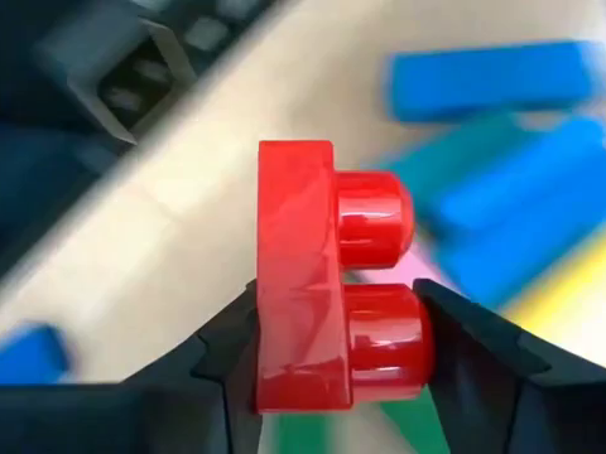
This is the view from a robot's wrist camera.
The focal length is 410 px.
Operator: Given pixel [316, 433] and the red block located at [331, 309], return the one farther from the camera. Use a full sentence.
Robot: Comparing the red block located at [331, 309] and pixel [316, 433], the more distant object is pixel [316, 433].
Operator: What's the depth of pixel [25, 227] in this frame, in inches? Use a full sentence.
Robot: Relative to the camera, pixel [25, 227] sits at a depth of 7.6 in.
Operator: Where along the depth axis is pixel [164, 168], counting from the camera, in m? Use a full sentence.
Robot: The distance from the camera to pixel [164, 168] is 0.199 m.
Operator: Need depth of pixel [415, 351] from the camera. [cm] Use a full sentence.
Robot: Seen from the camera, pixel [415, 351] lies at a depth of 8.7 cm.
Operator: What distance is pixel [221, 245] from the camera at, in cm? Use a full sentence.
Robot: Looking through the camera, pixel [221, 245] is about 18.4 cm away.
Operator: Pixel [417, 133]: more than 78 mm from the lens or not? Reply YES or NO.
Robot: YES
